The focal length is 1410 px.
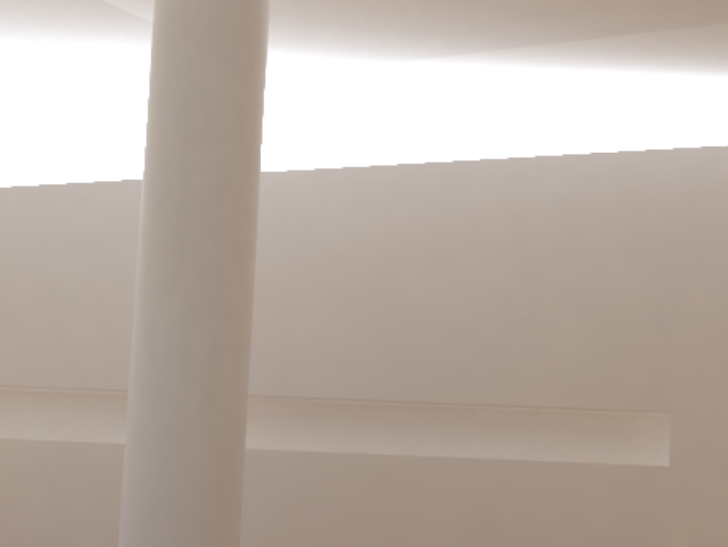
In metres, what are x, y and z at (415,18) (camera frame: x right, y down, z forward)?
(0.23, -1.11, 6.24)

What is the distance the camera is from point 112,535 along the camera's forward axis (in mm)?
6684

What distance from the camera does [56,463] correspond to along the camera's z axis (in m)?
6.77

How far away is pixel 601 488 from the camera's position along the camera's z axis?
6.59m

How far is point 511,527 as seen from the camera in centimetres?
658

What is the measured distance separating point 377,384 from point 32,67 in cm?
235

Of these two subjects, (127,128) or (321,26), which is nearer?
(321,26)

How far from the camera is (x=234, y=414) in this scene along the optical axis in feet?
16.3

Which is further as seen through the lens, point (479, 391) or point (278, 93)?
point (278, 93)

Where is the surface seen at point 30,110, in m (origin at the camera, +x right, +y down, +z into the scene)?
(-1.69, -0.82, 7.25)

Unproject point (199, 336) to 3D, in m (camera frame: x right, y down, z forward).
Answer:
(-0.57, 0.22, 4.92)

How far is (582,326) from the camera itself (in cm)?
674

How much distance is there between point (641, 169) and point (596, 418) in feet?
4.04

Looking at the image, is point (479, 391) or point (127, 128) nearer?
point (479, 391)

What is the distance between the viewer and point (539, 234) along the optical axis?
6.84 m

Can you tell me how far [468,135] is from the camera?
7.09 meters

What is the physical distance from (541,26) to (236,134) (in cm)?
176

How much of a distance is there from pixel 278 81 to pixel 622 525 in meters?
2.77

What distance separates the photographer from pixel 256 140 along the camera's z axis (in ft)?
17.0

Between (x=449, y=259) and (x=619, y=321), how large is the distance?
87 cm

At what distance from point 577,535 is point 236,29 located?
291 cm
